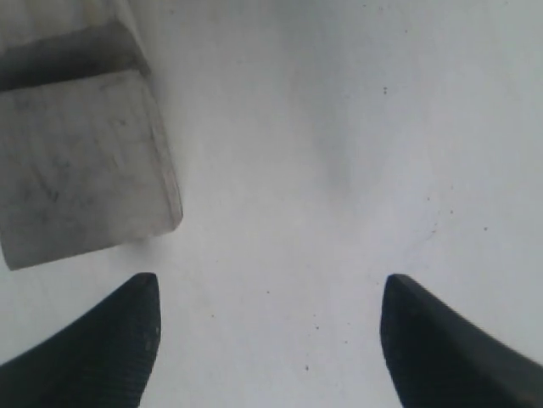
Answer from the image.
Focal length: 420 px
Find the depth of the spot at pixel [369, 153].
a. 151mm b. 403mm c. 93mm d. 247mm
a.
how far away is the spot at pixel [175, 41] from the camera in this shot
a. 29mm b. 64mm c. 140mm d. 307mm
c.
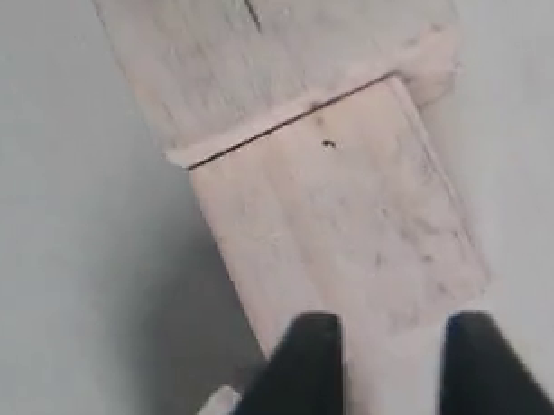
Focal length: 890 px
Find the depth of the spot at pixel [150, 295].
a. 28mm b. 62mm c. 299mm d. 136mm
c.
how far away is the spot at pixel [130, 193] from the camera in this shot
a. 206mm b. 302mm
b.
